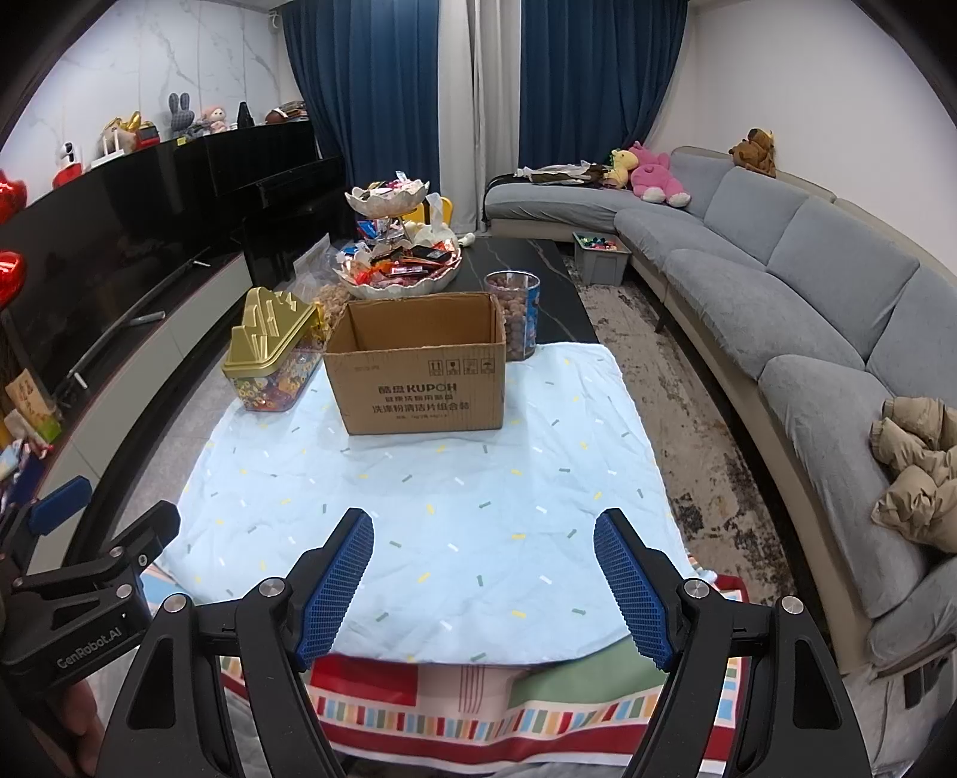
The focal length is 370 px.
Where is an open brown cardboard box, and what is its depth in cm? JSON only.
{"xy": [419, 365], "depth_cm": 44.6}
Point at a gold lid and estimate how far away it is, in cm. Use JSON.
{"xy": [273, 353], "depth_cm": 52.1}
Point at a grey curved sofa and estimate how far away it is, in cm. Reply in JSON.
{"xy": [777, 288], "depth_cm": 100.4}
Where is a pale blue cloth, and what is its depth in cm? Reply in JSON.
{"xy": [431, 503], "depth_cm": 44.8}
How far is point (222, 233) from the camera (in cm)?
143.8
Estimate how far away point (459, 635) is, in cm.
32.5
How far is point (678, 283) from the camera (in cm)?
114.9
